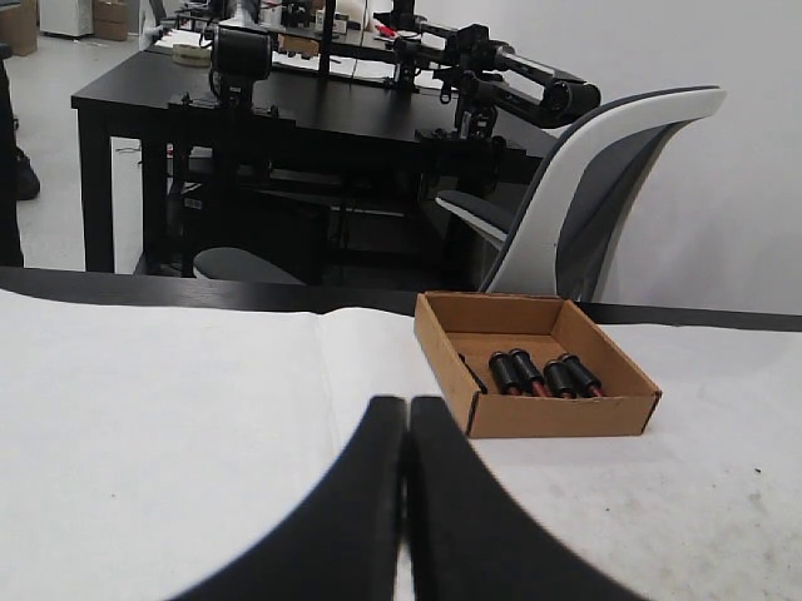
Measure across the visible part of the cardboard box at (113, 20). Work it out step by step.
True size ≈ 23.9 cm
Edge pixels: (93, 20), (127, 20)
Apparent size = 127 - 93 = 34 px
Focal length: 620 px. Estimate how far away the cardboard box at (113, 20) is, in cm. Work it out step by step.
Depth = focal length * true size / apparent size = 620 * 23.9 / 34 = 435.8 cm
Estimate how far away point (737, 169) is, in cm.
109.8
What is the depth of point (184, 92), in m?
1.309
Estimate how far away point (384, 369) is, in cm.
50.3
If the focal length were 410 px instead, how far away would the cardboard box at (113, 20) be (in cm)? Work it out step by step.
Depth = focal length * true size / apparent size = 410 * 23.9 / 34 = 288.2 cm
